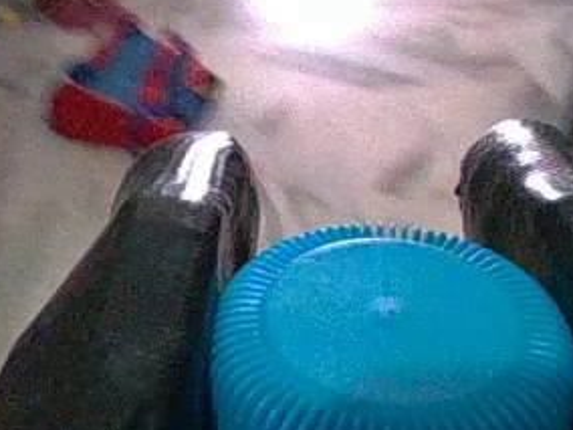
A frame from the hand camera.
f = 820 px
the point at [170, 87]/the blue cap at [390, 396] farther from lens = point at [170, 87]
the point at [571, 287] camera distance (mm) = 69
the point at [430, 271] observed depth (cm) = 7.1
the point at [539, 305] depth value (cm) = 6.8
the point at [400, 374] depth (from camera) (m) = 0.063
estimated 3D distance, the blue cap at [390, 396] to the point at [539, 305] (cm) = 1.6
